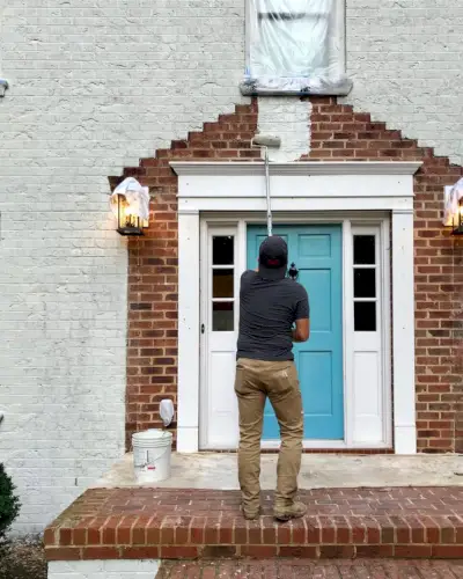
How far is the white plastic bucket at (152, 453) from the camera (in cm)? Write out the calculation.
Opposite edges: (151, 428), (151, 483)
Physical size ≈ 39.4 cm
Size in the image = 483 − 428 = 55 px
Focal length ≈ 560 px
Depth = focal length × physical size ÷ size in the image = 560 × 39.4 ÷ 55 = 401.2 cm
